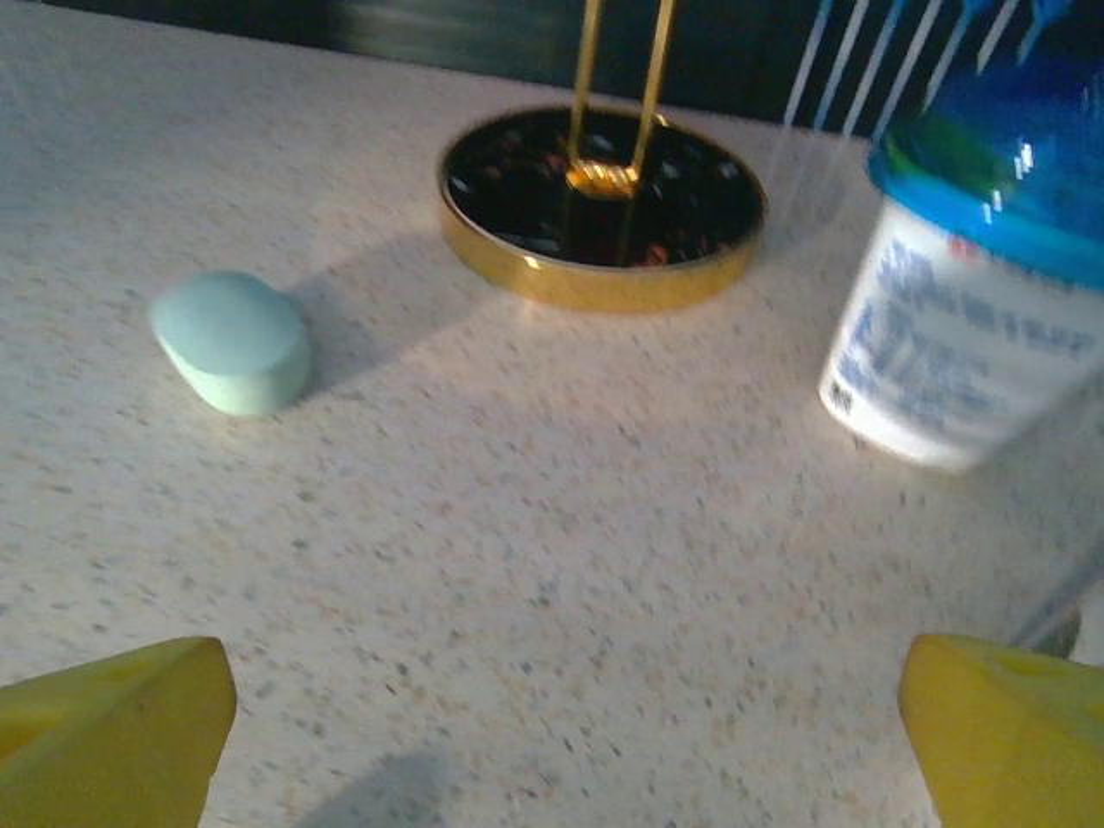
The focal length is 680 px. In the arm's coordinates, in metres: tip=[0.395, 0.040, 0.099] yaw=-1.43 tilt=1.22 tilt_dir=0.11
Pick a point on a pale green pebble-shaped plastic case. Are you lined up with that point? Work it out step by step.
Pale green pebble-shaped plastic case: at (232, 332)
Where the gripper would land if it went straight down: (527, 826)
Error right in the picture ~ -0.103 m
Error up in the picture ~ 0.134 m
Picture right, in the arm's axes = (cos(yaw), sin(yaw)) = (cos(-1.43), sin(-1.43)) = (0.140, -0.990)
Picture up, in the arm's axes = (-sin(yaw), cos(yaw)) = (0.990, 0.140)
Move = error right * picture right + error up * picture up = -0.103 * (0.140, -0.990) + 0.134 * (0.990, 0.140) = (0.118, 0.121) m
Goal = tip + move = (0.395, 0.040) + (0.118, 0.121) = (0.513, 0.161) m
Distance to move = sqrt(0.118**2 + 0.121**2) = 0.169 m
Lined up (within 0.02 m)? 0.169 >= 0.02, so no
